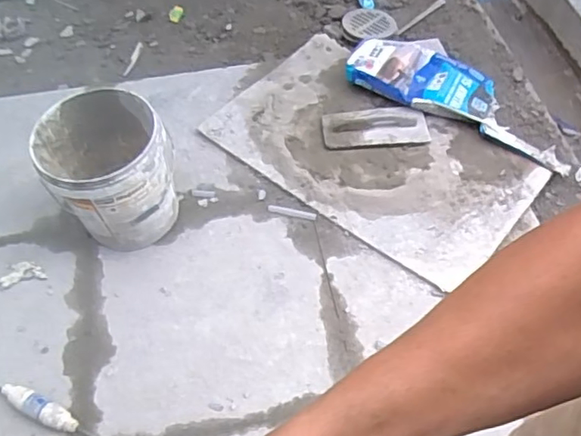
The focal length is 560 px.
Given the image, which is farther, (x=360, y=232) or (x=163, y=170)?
(x=360, y=232)

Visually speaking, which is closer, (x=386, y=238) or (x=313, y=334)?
(x=313, y=334)

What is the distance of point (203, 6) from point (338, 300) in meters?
1.281

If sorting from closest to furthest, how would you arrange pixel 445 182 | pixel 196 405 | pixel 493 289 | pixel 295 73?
pixel 493 289 < pixel 196 405 < pixel 445 182 < pixel 295 73

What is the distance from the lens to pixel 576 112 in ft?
6.457

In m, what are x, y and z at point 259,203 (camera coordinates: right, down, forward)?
(-0.086, -0.038, 1.518)

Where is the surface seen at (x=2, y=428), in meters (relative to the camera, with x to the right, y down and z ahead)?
(-0.601, 0.440, 1.163)

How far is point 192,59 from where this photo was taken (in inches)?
73.52

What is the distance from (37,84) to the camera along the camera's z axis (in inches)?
69.21

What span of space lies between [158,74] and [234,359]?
1.003 m

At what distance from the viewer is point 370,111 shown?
5.473 feet

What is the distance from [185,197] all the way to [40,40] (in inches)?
36.06

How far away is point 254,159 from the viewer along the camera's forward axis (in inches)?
62.54

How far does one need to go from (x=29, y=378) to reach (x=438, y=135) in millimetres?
1238

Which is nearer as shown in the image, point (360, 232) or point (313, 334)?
point (313, 334)

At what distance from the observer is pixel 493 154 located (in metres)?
1.598

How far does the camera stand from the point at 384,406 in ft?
0.925

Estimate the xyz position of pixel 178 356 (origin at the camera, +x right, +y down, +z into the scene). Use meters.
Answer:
(-0.255, 0.313, 1.262)

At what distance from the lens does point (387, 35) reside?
189.5 cm

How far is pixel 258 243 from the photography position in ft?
4.752

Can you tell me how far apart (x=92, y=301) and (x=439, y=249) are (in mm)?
870

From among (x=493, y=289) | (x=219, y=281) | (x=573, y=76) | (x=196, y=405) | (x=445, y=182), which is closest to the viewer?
(x=493, y=289)

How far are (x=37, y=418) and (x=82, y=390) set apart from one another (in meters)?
0.104
